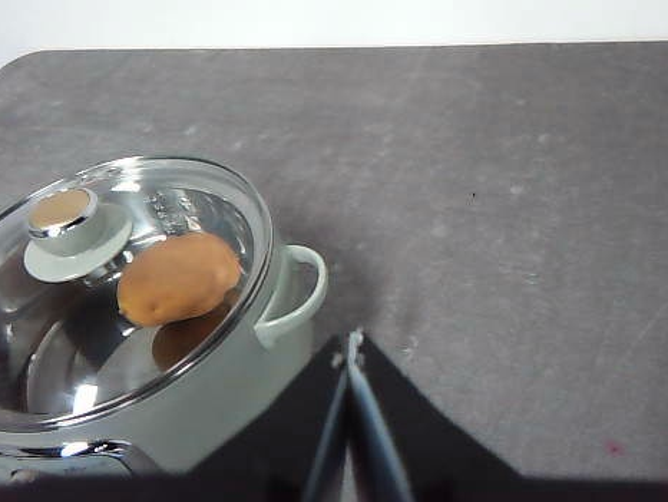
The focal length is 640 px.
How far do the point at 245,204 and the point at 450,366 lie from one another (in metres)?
0.195

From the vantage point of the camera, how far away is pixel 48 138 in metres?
0.834

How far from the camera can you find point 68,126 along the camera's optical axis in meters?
0.846

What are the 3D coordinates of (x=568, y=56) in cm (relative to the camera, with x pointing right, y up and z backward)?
(27.3, 22.7, -74.2)

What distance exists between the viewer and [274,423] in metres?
0.092

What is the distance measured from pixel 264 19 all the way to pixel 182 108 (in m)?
0.171

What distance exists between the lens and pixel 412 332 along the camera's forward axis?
0.517 metres

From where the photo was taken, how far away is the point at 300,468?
0.081 meters

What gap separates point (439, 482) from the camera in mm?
70

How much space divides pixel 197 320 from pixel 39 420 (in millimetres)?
147

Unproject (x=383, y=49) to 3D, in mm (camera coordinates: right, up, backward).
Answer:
(65, 264, -835)

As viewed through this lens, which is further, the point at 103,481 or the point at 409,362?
the point at 409,362

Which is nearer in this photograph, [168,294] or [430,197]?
[168,294]

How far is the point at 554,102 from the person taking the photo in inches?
26.96

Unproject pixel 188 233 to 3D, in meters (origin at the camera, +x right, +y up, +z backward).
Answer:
(-0.114, 0.014, -0.510)

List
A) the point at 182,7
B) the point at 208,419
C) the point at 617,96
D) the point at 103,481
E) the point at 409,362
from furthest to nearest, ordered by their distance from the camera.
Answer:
the point at 182,7, the point at 617,96, the point at 409,362, the point at 208,419, the point at 103,481

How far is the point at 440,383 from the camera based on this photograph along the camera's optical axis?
0.480m

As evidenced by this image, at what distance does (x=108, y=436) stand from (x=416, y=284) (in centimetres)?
27.8

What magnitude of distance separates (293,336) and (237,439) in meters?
0.354

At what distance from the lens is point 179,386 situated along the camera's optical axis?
0.369 metres

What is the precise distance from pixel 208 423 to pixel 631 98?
53.9 centimetres

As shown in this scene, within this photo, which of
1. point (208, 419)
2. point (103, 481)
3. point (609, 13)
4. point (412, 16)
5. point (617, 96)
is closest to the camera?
point (103, 481)

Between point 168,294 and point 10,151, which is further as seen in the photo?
point 10,151
